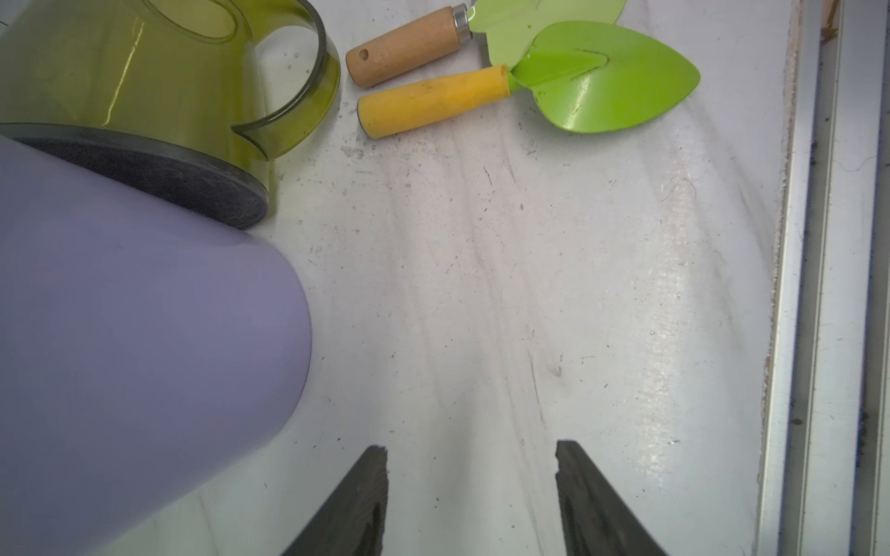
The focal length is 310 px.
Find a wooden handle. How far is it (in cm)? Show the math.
Pixel: (394, 110)
Opposite edges: (359, 120), (508, 82)
Apparent size = √((508 − 359)² + (120 − 82)²) = 154 px
Physical size ≈ 9.4 cm
Depth = focal length × physical size / apparent size = 310 × 9.4 / 154 = 18.9 cm
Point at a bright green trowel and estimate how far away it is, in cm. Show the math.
Pixel: (604, 78)
Opposite edges: (425, 80), (699, 74)
Apparent size = √((699 − 425)² + (80 − 74)²) = 274 px
Physical size ≈ 15.8 cm
Depth = focal length × physical size / apparent size = 310 × 15.8 / 274 = 17.9 cm
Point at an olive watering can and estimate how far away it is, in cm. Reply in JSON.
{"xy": [131, 87], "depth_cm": 14.9}
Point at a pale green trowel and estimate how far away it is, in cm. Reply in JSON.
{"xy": [511, 22], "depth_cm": 19.4}
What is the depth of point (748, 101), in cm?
17.9
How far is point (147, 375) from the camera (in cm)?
11.7
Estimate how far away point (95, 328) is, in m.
0.10
